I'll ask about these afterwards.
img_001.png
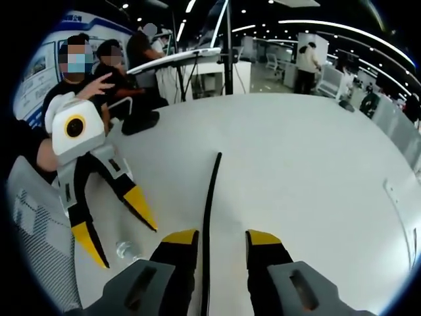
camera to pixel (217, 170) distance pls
7.3 inches.
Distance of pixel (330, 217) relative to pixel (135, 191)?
9.3 inches.
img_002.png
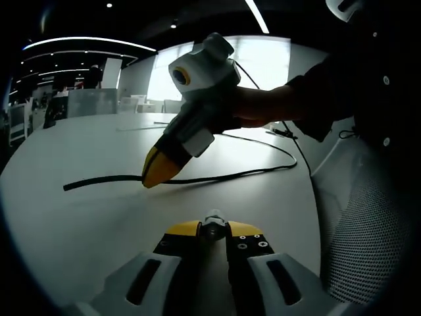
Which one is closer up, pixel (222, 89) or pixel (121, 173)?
Pixel (222, 89).
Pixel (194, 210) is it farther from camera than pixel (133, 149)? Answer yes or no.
No.
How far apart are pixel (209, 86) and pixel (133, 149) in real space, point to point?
9.1 inches.
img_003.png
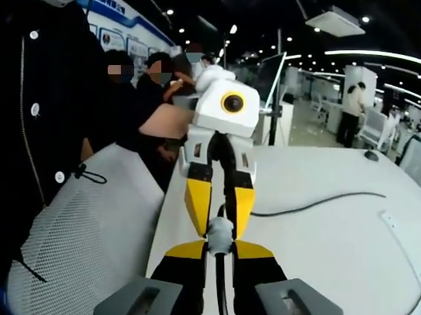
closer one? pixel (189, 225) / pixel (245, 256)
Pixel (245, 256).
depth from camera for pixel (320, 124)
146.0 inches.
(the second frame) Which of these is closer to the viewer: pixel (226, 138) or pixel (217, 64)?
Pixel (217, 64).
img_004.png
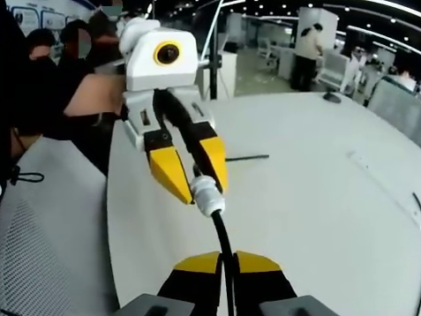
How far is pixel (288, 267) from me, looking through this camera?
8.3 inches.
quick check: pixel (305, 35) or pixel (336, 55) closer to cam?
Pixel (336, 55).
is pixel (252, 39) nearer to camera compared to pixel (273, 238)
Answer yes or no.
No.
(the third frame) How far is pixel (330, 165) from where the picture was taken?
19.6 inches.
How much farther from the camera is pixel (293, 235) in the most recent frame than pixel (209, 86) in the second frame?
4.5 inches.
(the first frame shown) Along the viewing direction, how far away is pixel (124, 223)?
5.2 inches.
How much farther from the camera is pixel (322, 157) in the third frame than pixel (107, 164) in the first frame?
17.0 inches.
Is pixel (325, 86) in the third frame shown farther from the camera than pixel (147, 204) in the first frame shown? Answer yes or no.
Yes.
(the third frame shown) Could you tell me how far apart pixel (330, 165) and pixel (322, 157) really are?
2.6 inches.
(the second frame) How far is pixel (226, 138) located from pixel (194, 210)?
18.3 inches.
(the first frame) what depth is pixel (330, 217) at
4.7 inches.
